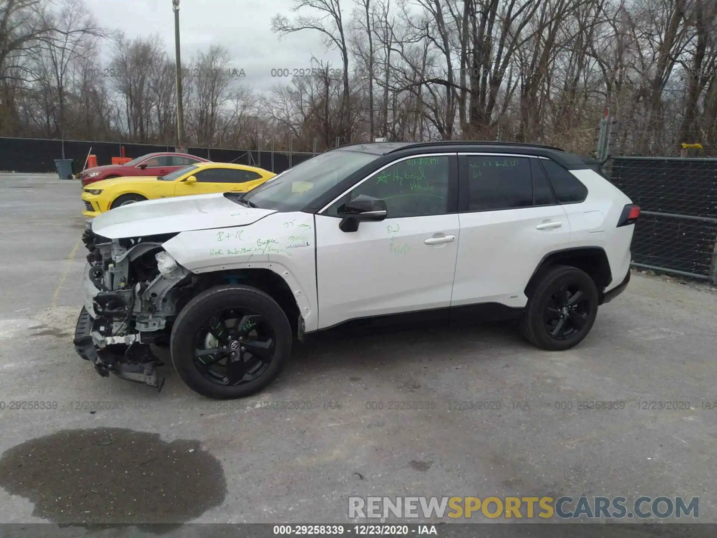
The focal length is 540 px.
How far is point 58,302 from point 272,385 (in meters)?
3.24

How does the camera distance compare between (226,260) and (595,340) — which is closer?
(226,260)

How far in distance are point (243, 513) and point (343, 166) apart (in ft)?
8.69

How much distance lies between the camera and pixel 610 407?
3928 mm

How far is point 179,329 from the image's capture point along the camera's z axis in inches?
140

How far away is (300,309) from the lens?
389 cm

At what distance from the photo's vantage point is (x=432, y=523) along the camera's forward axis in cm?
271

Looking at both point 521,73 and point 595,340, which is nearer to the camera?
point 595,340

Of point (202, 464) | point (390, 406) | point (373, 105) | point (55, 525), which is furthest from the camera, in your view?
point (373, 105)

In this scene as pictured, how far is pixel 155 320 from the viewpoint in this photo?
365 cm

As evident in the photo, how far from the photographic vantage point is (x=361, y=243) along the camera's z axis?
3902 mm

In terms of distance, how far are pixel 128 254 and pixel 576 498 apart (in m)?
3.13

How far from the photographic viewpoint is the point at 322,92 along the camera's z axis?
3228cm

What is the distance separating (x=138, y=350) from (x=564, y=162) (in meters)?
3.89

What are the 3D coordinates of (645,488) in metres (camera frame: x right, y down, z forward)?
(1.61, 1.23, 3.01)

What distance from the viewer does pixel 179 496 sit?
283 centimetres

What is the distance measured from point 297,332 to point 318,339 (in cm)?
23

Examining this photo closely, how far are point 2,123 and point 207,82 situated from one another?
1527 centimetres

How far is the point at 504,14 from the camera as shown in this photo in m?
23.7

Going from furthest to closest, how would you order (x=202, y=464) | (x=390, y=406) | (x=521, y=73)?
(x=521, y=73) → (x=390, y=406) → (x=202, y=464)

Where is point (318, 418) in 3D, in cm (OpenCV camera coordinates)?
(-27, 101, 365)

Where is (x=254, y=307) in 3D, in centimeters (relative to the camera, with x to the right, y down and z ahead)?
(-71, 26, 371)

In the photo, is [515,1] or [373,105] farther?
[373,105]
